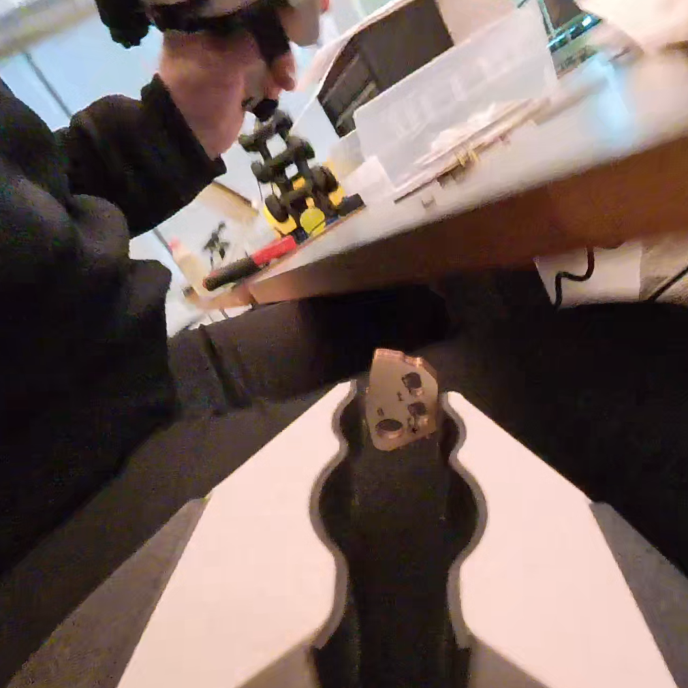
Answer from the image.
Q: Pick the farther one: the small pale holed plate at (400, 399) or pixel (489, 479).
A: small pale holed plate at (400, 399)
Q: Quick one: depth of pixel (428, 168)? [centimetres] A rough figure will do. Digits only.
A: 77
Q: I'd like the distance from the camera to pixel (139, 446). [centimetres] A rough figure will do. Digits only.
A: 28
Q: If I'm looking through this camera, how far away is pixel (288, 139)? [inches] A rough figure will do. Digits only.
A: 62
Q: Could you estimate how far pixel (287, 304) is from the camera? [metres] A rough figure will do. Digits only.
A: 0.57
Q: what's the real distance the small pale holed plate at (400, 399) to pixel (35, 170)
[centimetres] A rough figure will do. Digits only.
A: 26
